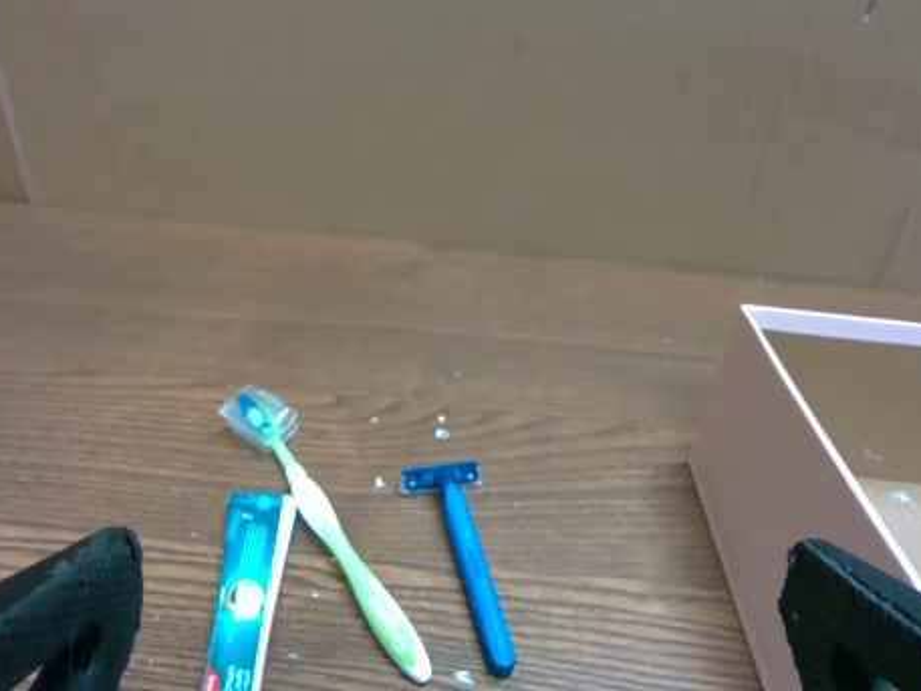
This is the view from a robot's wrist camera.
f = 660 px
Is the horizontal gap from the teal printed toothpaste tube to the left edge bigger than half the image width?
No.

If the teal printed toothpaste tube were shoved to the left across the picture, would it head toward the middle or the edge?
The edge.

